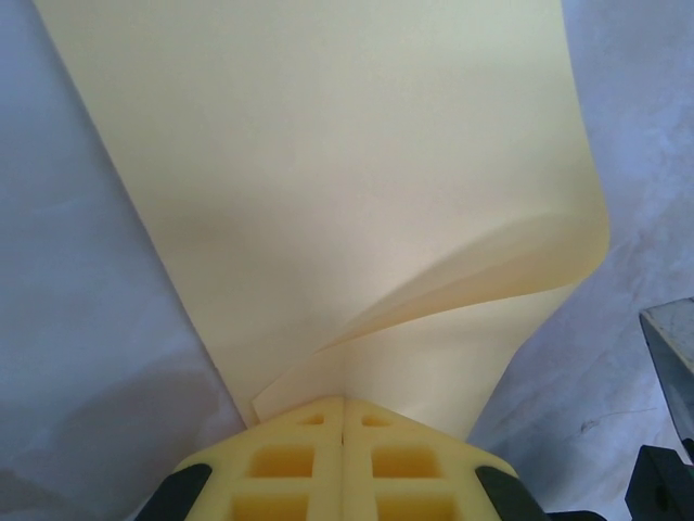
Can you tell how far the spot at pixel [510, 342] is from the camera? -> 11.9 centimetres from the camera.
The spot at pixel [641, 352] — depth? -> 16.8 centimetres.
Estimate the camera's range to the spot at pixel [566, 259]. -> 12.3 centimetres, roughly.
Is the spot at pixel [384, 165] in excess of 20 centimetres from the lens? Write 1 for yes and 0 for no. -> 0
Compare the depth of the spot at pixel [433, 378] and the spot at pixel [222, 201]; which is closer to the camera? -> Should be the spot at pixel [222, 201].
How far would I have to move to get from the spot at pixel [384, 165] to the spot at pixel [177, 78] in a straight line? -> Around 3.9 centimetres.
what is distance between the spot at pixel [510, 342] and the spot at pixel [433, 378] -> It comes to 2.9 centimetres.
